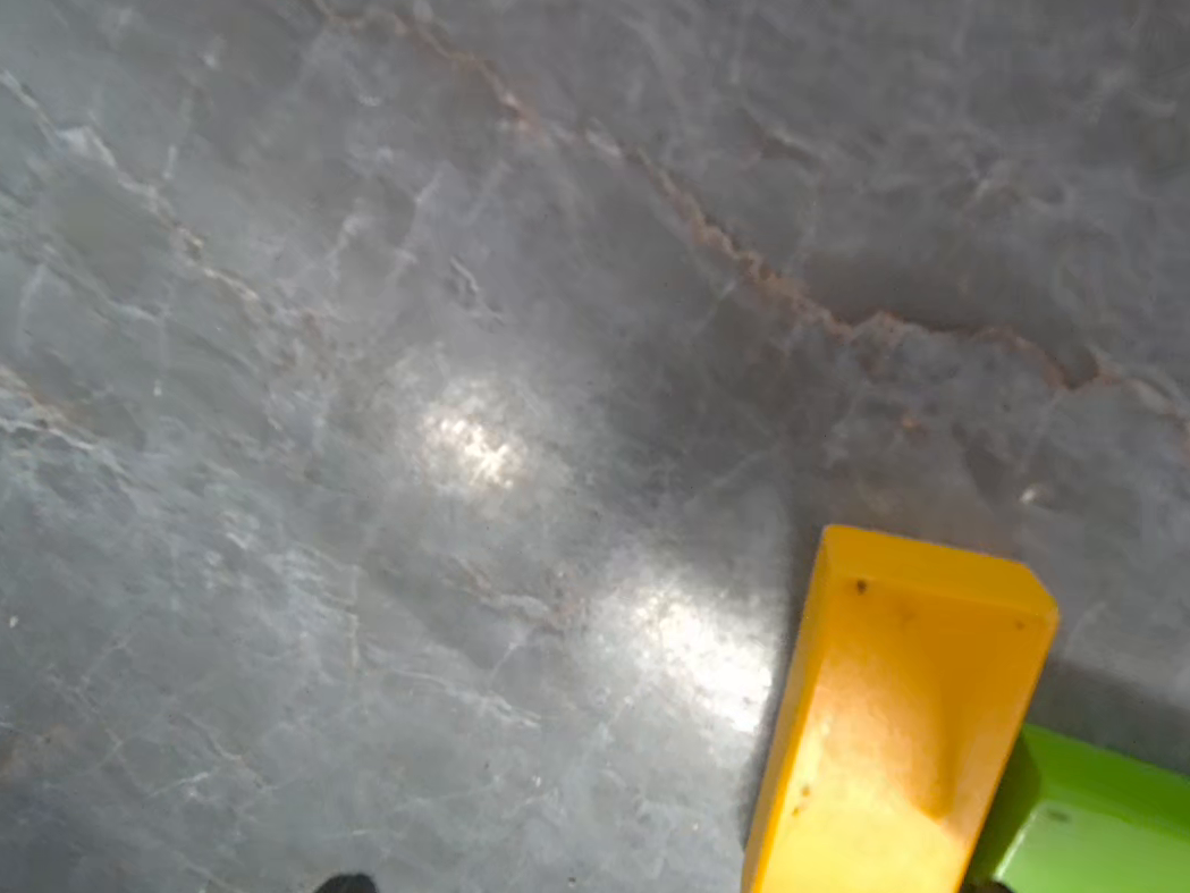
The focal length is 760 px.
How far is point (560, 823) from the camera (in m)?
0.132
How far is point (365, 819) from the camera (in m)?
0.137
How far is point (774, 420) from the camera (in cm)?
10.5
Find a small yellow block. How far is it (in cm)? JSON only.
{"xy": [891, 754], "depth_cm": 10.2}
